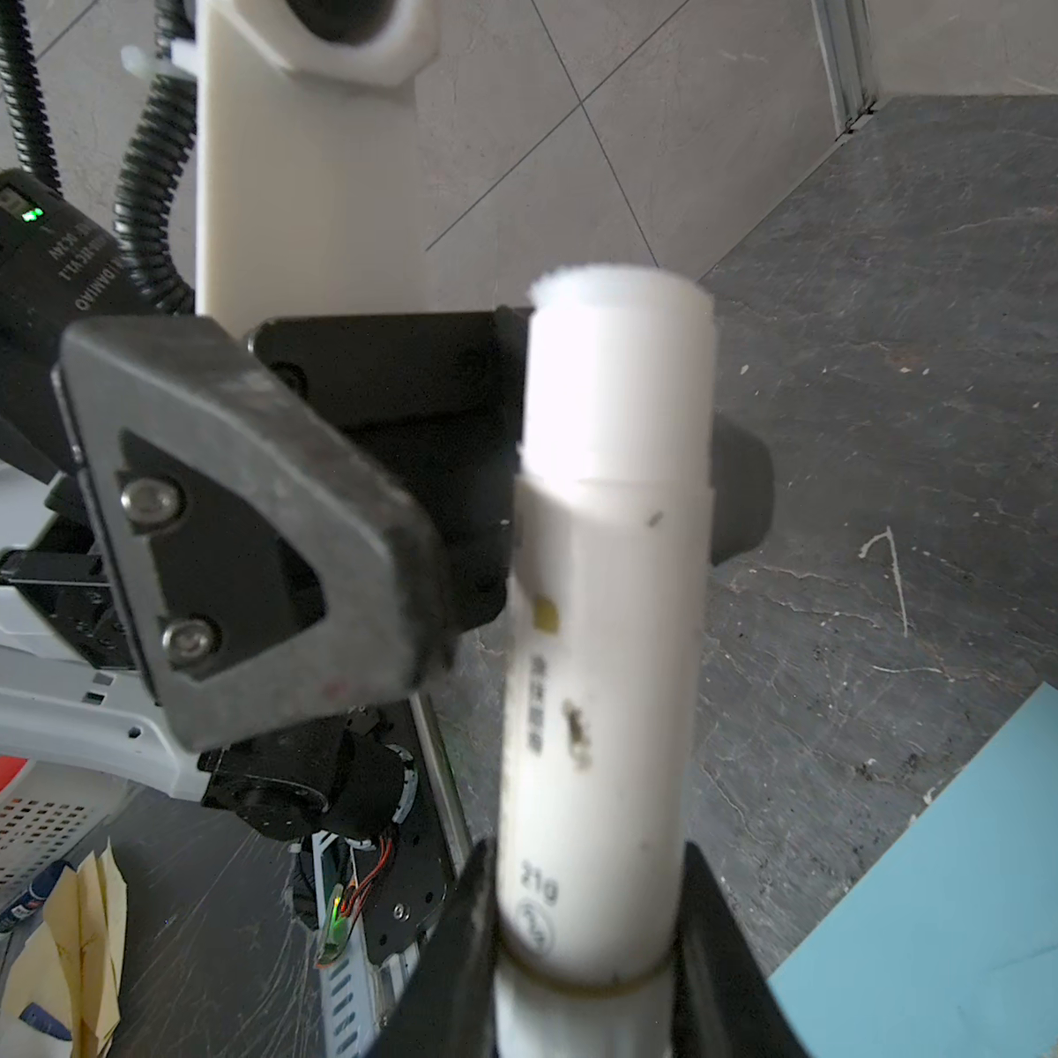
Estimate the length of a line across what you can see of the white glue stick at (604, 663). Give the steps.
True size ~ 2.2 cm
Endpoints: (508, 657), (699, 670)
Apparent size = sqrt((699 - 508)**2 + (670 - 657)**2) = 191 px
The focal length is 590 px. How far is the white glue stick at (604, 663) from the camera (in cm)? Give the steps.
Depth = focal length * true size / apparent size = 590 * 2.2 / 191 = 6.8 cm
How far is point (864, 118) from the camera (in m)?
0.64
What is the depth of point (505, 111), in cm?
55.2
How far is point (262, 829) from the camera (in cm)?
36.2
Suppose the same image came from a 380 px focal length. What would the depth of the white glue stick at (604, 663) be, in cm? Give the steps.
Depth = focal length * true size / apparent size = 380 * 2.2 / 191 = 4.4 cm
